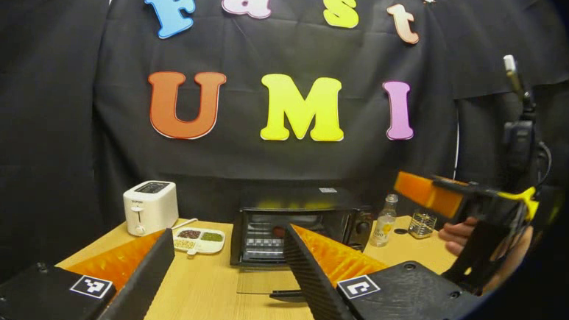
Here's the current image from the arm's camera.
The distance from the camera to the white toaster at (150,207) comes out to 53.9 cm.
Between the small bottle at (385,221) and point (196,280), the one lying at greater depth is the small bottle at (385,221).
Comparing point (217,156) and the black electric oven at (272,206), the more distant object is point (217,156).
